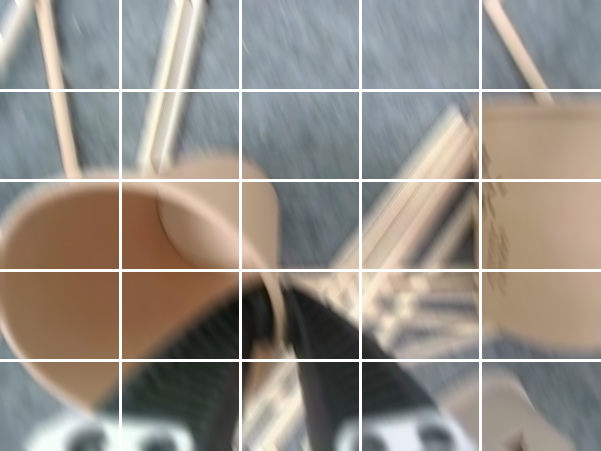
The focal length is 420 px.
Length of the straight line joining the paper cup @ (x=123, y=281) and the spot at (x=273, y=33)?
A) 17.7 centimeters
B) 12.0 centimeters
B
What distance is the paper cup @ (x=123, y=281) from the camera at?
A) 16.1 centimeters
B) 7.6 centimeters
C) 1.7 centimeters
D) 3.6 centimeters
A
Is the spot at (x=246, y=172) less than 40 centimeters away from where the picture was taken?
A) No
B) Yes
B
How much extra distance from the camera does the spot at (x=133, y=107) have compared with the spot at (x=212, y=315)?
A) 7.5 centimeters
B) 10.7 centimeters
A
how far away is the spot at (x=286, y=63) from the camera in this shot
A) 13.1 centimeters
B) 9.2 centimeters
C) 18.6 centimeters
C
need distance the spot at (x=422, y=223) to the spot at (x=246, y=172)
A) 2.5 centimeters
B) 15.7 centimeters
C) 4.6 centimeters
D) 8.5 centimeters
D
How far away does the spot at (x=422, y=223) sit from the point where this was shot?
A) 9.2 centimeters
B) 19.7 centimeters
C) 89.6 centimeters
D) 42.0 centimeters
B
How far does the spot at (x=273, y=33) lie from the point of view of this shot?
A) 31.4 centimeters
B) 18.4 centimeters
B
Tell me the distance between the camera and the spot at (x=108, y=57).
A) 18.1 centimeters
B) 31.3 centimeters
A
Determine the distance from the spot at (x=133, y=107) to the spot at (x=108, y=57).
2.2 centimeters.
